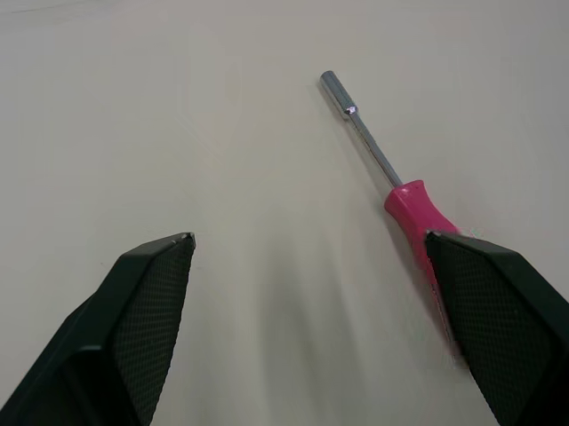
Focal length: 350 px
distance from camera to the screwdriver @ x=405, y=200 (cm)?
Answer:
16.1
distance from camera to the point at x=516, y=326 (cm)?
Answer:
6.3
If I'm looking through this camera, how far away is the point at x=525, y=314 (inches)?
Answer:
2.4
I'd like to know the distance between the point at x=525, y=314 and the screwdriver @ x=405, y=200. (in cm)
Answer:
10.4
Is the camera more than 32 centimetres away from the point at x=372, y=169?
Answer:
No
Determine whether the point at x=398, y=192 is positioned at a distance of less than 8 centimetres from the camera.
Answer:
No
